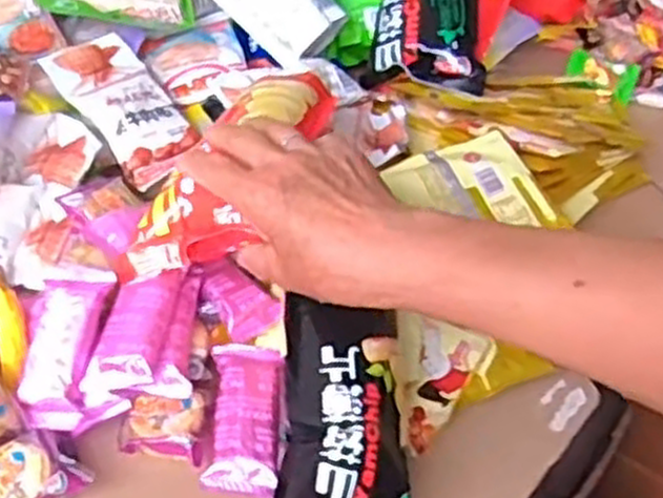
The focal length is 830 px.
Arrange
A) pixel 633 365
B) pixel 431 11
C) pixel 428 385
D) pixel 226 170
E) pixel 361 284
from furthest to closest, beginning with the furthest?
pixel 431 11, pixel 428 385, pixel 226 170, pixel 361 284, pixel 633 365

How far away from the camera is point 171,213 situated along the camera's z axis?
0.499 meters

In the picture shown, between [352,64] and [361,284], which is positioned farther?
[352,64]

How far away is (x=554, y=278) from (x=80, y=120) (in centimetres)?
39.8

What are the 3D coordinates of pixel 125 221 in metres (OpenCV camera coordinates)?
(-0.134, -0.018, 0.531)

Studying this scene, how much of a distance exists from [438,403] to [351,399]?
0.099 metres

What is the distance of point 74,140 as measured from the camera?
608 millimetres

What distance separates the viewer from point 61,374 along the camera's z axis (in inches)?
18.21

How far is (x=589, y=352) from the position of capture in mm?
345

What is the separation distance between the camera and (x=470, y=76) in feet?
2.338

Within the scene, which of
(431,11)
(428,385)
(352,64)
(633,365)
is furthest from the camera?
(352,64)

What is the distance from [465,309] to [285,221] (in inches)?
4.20

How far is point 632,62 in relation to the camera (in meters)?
0.872

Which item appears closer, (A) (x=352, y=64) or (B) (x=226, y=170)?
(B) (x=226, y=170)

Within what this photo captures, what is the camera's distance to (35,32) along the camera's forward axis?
0.656m

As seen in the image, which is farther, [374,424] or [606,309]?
[374,424]

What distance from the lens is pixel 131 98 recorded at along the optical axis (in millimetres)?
627

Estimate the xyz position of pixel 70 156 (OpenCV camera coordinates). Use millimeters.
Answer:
(-192, -68, 596)

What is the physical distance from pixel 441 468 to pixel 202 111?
0.344 meters

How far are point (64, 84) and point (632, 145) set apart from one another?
18.27 inches

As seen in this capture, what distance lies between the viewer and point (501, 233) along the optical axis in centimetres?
38.3

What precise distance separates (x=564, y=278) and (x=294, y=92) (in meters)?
0.294

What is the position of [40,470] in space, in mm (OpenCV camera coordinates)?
(-153, 116, 436)
